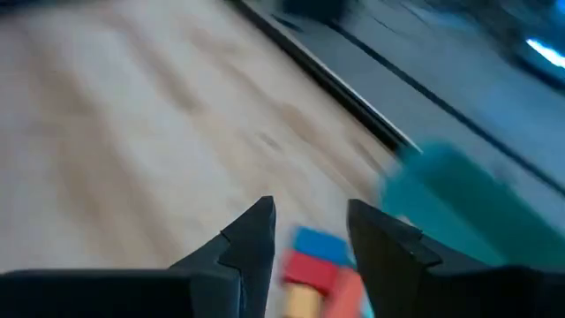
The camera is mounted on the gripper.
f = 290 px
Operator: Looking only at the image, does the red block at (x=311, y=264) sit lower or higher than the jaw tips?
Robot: The red block at (x=311, y=264) is lower in the image.
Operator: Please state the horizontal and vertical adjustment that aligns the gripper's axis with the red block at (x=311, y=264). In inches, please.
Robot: It's 0.6 inches right and 6.1 inches down in the gripper's frame.
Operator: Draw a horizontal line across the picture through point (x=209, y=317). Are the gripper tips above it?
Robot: Yes.
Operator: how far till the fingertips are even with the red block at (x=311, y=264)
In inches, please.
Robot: Around 6.0 inches forward.
